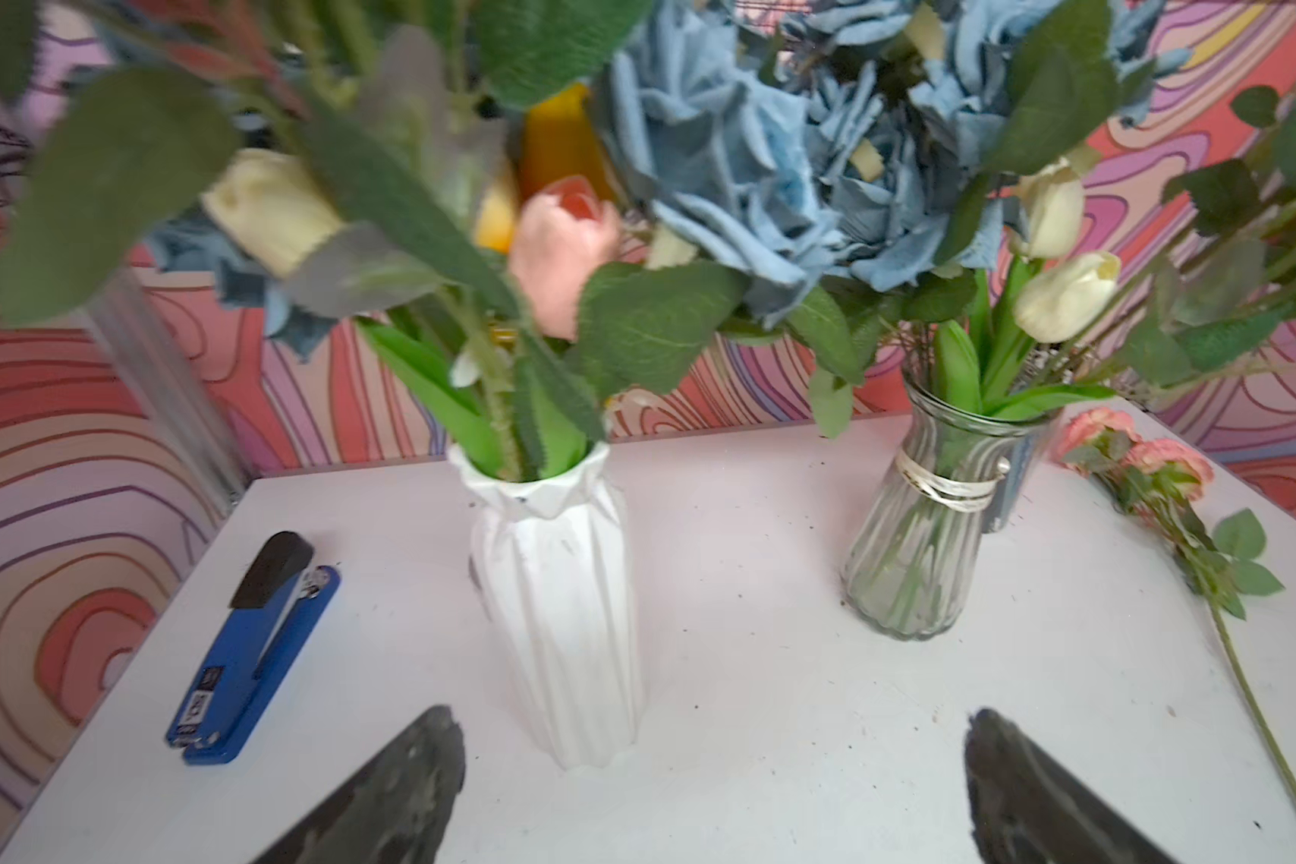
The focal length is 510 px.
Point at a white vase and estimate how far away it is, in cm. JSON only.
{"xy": [554, 601], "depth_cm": 23.9}
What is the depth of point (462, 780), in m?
0.097
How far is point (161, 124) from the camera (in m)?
0.104
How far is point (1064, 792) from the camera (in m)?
0.073
